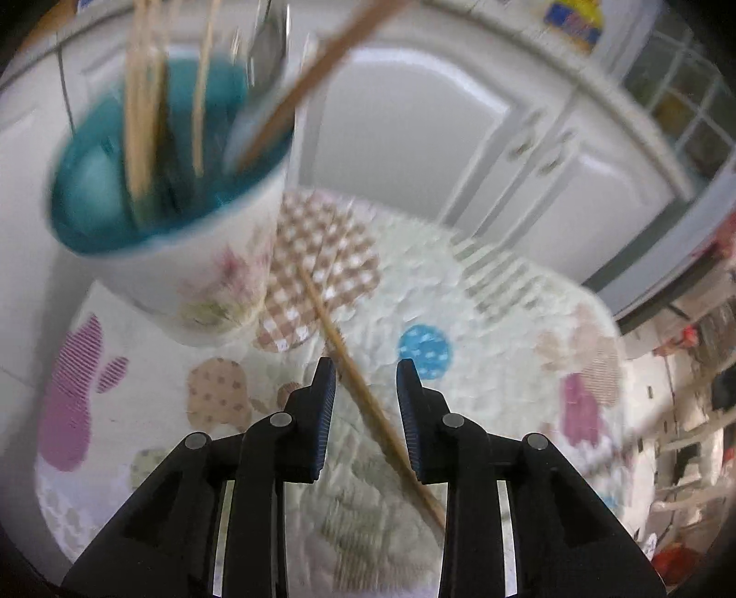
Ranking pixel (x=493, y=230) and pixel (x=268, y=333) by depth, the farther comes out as pixel (x=493, y=230).
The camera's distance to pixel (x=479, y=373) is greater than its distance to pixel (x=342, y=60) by 11.9 cm.
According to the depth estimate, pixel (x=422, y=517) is 13.4 cm from the camera.
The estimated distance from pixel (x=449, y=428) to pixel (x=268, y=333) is 13.4 cm.
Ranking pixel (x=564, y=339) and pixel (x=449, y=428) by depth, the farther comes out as pixel (x=564, y=339).
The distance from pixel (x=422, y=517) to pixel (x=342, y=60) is 23.4 cm.
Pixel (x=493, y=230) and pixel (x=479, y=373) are 43.1 cm apart.
